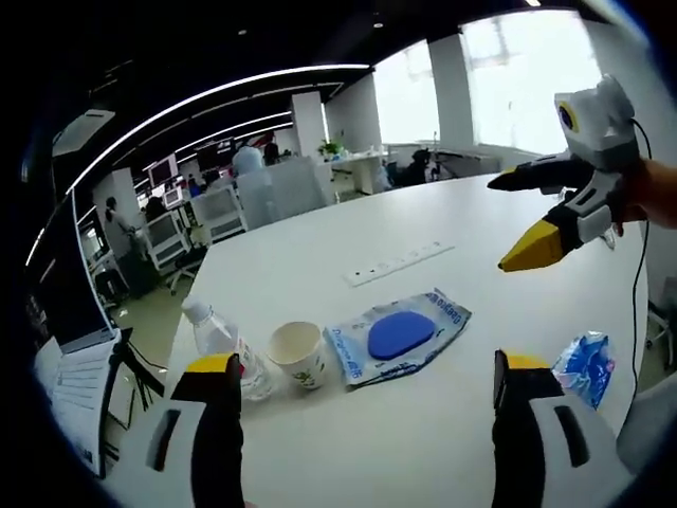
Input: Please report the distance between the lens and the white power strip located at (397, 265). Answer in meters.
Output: Roughly 0.51 metres from the viewpoint.
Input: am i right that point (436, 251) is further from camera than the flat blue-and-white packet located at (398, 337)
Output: Yes.
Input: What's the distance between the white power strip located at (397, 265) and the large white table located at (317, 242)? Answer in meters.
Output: 0.28 metres
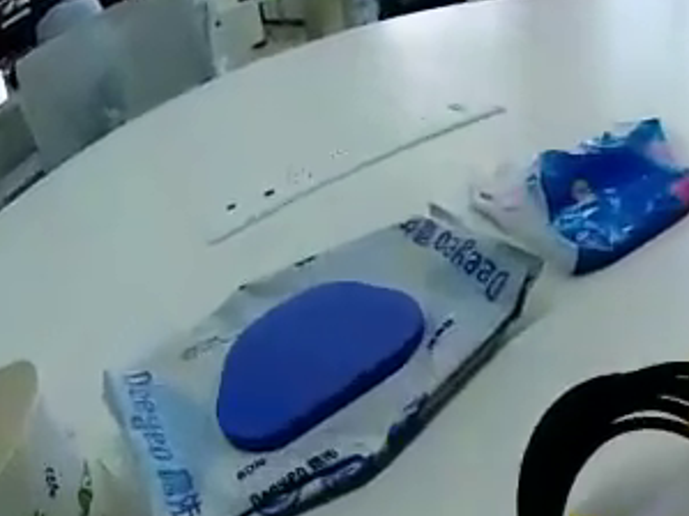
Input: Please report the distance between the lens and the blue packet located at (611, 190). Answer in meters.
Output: Roughly 0.27 metres from the viewpoint.
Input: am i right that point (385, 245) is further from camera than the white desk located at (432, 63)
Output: No.
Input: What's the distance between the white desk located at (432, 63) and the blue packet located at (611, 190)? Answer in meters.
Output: 0.40 metres
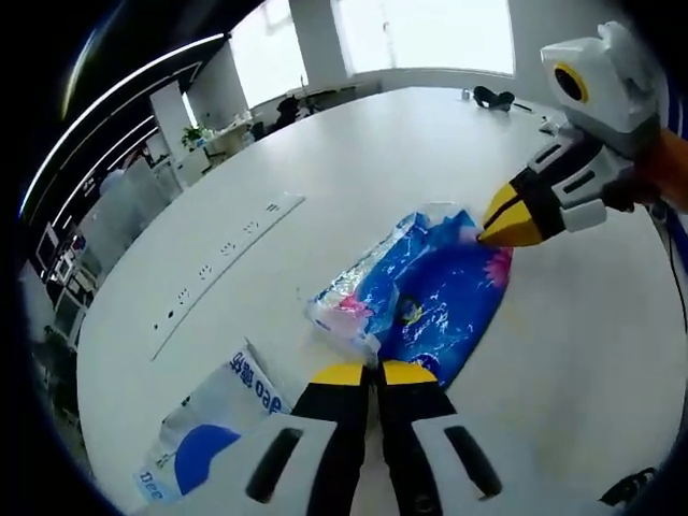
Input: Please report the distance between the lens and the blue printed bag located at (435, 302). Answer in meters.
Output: Roughly 0.15 metres from the viewpoint.
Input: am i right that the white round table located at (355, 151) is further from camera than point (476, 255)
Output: Yes.
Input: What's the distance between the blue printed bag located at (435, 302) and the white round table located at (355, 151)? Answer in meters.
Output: 0.34 metres
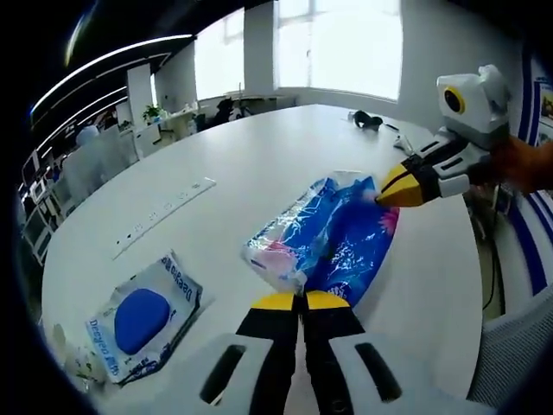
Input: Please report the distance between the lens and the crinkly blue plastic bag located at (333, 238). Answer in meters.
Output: Roughly 0.14 metres from the viewpoint.
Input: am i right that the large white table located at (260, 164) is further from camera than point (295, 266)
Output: Yes.
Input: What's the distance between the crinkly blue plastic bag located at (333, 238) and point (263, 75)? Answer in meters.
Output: 2.94 metres
